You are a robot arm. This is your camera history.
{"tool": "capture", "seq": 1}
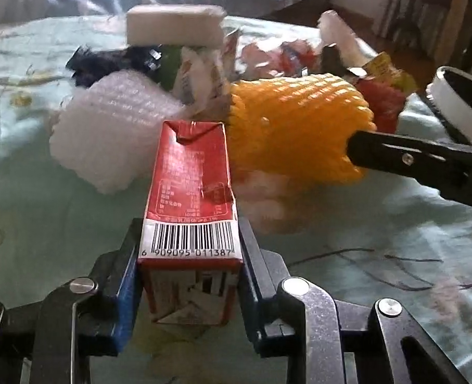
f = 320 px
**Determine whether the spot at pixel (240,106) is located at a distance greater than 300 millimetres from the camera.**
Nope.

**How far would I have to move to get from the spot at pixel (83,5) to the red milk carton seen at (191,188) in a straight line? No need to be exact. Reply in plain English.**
Roughly 481 millimetres in a straight line.

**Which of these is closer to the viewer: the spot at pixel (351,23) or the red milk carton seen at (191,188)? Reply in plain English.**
The red milk carton seen at (191,188), it seems.

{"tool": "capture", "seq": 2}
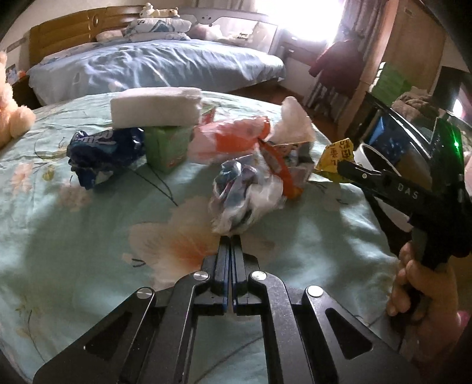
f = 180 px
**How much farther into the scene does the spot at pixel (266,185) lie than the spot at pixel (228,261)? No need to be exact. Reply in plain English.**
Depth difference is 37 millimetres.

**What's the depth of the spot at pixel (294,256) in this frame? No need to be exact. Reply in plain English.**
Estimated at 144 millimetres.

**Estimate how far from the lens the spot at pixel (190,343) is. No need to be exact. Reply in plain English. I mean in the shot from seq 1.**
Roughly 133 millimetres from the viewpoint.

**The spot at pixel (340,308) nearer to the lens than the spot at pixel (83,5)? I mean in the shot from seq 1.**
Yep.

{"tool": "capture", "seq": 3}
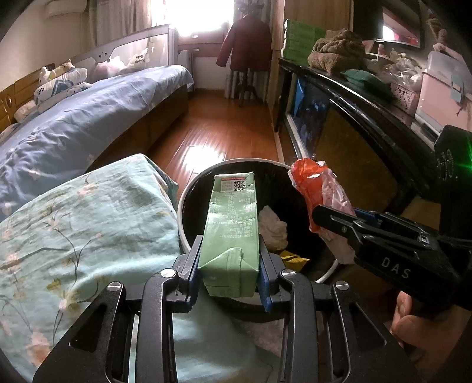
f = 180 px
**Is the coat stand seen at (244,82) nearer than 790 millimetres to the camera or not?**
Nope.

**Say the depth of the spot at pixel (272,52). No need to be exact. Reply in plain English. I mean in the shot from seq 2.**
Somewhere near 1380 millimetres.

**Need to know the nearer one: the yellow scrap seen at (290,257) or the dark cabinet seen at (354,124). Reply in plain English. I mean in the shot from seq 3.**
The yellow scrap is closer.

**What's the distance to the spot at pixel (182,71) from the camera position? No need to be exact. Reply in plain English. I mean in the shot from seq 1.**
Somewhere near 222 millimetres.

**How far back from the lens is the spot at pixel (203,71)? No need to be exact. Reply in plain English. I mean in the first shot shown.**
The camera is 211 millimetres from the spot at pixel (203,71).

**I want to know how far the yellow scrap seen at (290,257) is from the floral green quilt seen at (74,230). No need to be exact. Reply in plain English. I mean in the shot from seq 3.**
Estimated: 310 millimetres.

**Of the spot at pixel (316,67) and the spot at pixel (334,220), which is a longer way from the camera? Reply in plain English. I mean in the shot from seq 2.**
The spot at pixel (316,67), by depth.

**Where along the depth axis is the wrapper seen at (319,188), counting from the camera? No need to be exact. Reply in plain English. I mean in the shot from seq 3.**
Roughly 159 millimetres.

